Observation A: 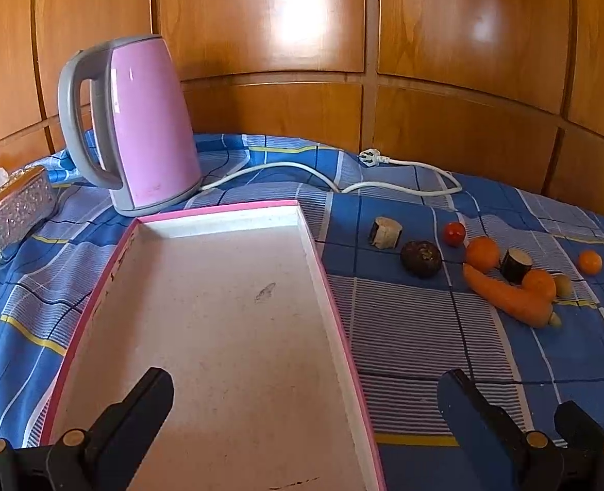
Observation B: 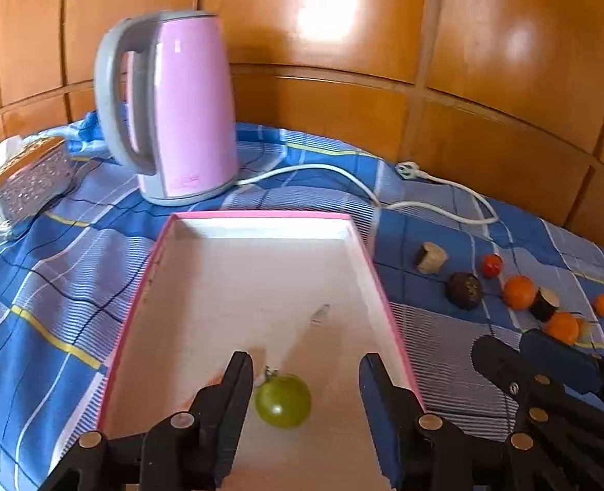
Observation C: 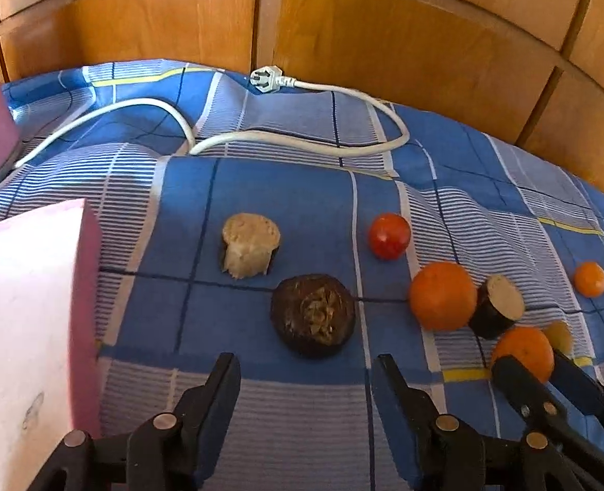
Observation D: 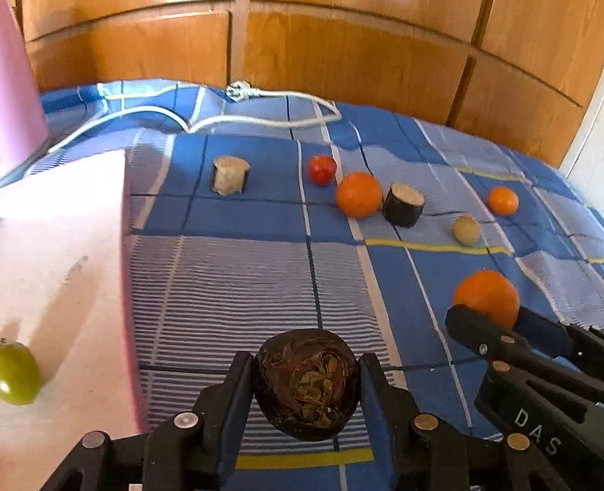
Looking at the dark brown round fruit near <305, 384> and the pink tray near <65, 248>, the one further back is the pink tray.
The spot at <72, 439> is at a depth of 102 mm.
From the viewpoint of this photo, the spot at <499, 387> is 81 mm away.
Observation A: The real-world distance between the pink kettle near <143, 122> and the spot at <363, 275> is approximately 311 mm.
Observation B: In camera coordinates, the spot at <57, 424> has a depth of 140 mm.
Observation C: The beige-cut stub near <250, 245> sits 158 mm from the camera.
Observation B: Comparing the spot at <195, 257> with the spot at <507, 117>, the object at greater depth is the spot at <507, 117>.
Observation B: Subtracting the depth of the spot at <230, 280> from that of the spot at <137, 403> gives -106 mm.
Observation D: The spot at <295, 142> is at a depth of 327 mm.
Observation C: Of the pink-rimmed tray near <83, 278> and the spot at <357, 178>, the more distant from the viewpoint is the spot at <357, 178>.
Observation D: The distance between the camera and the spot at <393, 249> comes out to 242 mm.
